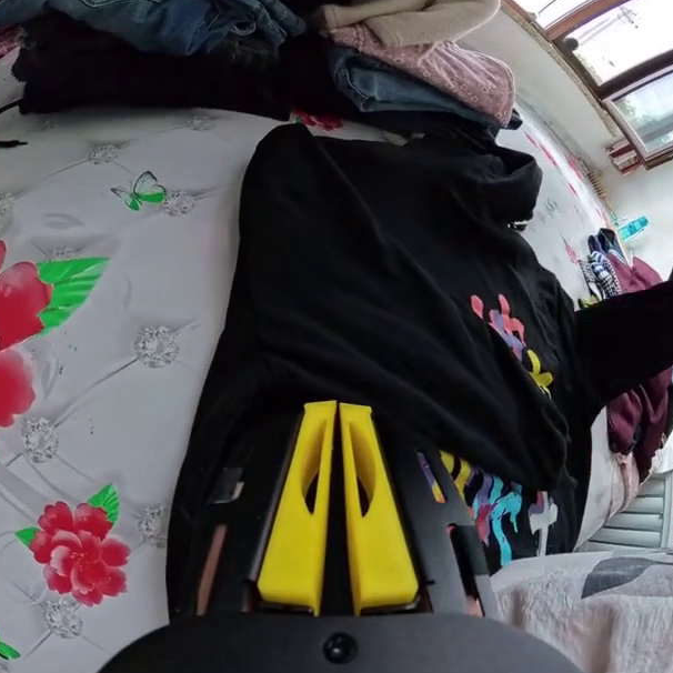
1. What's the distance from my viewpoint to the point at (224, 347)?
roughly 26.0 centimeters
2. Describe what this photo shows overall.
A black garment with a colorful print is spread out on a white surface patterned with red flowers. Stacks of clothes, including denim and pink fabric, lie at the back, with more clothes on the right near a window. A gripper with yellow fingers is in the foreground.
3. Can you tell me which is farther away, the point at (109, 417) or the black long sleeve located at (389, 307)?
the black long sleeve located at (389, 307)
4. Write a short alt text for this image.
A yellow-fingered gripper reaches over a black garment on a floral-patterned surface with piles of clothes nearby.
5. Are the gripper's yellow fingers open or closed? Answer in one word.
Closed
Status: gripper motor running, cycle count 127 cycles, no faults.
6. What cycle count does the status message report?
127 cycles
7. If you measured from the camera, would the point at (287, 280) or the point at (242, 150) be closer?
the point at (287, 280)
